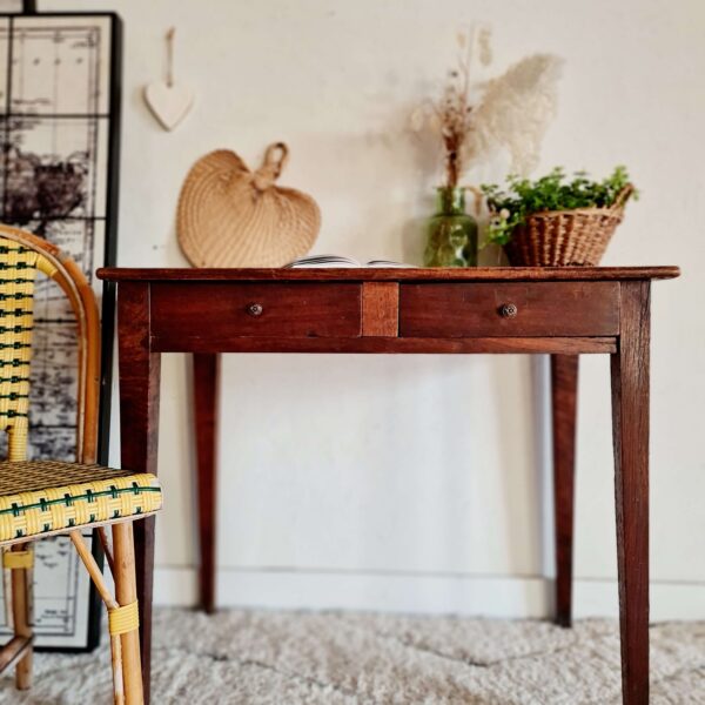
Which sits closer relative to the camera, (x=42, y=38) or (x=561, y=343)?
(x=561, y=343)

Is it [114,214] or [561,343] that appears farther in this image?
[114,214]

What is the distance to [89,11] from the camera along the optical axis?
5.60 feet

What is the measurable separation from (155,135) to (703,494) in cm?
164

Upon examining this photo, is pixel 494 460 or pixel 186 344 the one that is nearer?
pixel 186 344

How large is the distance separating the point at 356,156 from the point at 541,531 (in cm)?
105

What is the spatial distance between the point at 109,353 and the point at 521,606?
1.17 meters

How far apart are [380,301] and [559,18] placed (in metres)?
0.99

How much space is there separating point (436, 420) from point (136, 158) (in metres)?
1.01

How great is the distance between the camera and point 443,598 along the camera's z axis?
171 centimetres

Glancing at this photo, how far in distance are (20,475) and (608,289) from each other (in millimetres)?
1024

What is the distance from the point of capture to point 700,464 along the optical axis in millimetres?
1669

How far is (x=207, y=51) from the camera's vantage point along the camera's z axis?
67.2 inches

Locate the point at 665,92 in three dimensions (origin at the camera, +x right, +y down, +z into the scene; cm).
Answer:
(76, -64, 164)

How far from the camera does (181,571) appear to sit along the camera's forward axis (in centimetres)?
174

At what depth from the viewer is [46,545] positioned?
5.26 feet

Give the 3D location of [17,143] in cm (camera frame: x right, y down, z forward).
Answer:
(-84, -52, 169)

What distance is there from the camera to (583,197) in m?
1.41

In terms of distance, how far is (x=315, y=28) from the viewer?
5.57 feet

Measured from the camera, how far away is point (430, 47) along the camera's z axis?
168 cm

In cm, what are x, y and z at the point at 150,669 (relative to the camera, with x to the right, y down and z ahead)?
(-40, 64, 135)
